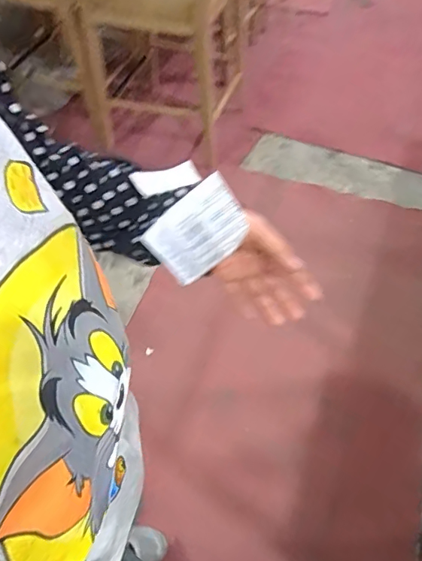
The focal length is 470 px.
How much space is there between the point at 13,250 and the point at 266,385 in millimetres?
1268

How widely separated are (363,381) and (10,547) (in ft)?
4.525

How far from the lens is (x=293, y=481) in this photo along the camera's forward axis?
1.273 metres

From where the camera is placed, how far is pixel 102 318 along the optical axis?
0.305 m

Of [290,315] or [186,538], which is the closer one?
[290,315]

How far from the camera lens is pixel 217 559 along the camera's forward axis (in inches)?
44.77

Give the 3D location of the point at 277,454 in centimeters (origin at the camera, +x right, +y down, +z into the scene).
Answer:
(18.5, 48.9, 131.8)

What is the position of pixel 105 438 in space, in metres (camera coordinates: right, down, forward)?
(-0.069, 0.104, 0.308)

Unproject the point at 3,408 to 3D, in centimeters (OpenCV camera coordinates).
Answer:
(-10.2, 6.3, 23.0)

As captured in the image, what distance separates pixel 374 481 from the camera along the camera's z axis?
49.79 inches

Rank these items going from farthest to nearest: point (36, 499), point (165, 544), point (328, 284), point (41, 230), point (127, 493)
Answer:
1. point (328, 284)
2. point (165, 544)
3. point (127, 493)
4. point (41, 230)
5. point (36, 499)

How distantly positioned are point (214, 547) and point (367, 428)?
1.775 feet

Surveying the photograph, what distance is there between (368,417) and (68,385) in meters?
1.278

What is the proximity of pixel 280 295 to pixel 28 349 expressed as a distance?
0.331 m

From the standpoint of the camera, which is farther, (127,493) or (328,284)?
(328,284)

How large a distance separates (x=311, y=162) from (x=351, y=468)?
1.292 m

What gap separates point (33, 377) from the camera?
0.822ft

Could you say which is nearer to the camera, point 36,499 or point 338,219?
point 36,499

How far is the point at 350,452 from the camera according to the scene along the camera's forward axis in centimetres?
132.2

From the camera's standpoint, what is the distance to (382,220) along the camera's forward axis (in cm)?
183.8

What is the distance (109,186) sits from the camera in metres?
0.467

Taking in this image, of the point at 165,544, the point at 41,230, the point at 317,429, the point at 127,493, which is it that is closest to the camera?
the point at 41,230

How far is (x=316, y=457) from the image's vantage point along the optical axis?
1.316m
